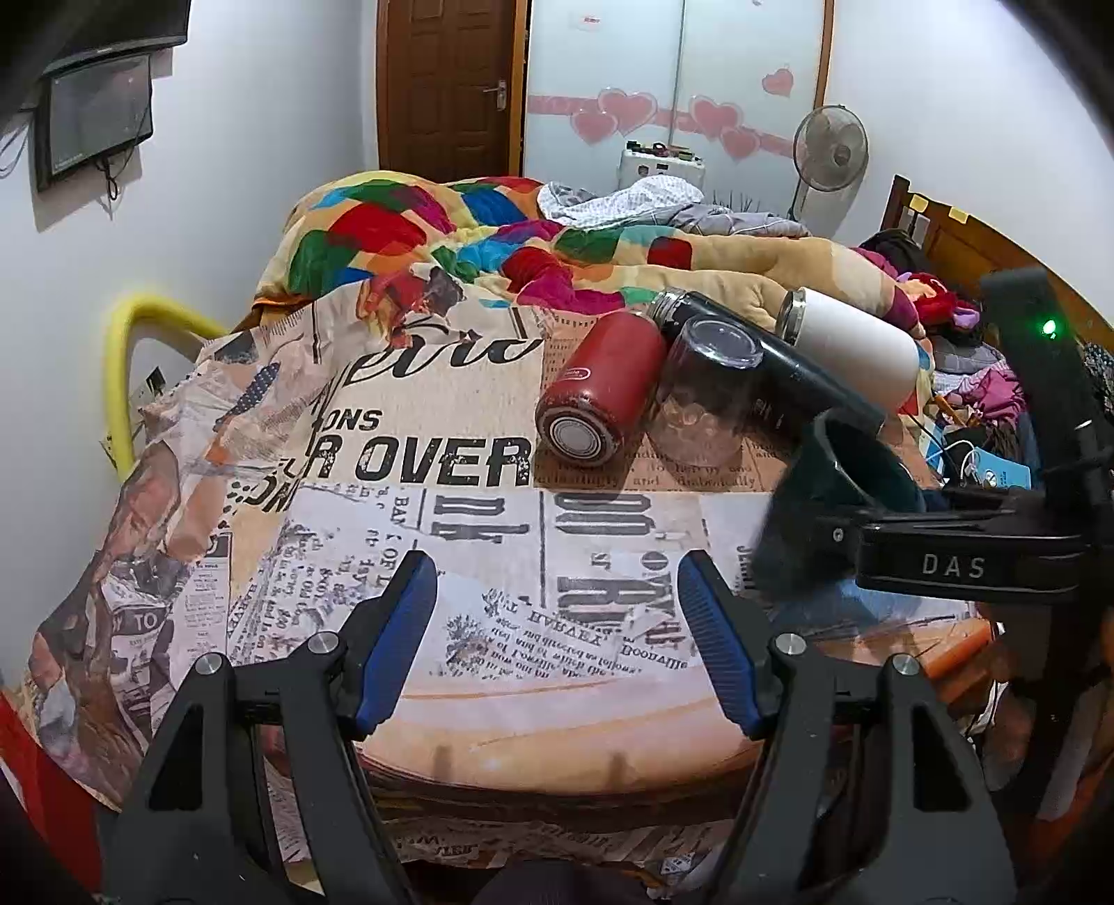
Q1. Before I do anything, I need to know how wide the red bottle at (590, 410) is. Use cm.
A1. 5.6 cm

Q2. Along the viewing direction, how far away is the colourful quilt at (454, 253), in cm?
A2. 72.2 cm

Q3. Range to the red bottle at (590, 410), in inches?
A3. 9.2 in

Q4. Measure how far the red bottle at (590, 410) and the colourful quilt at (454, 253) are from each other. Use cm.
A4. 63.2 cm

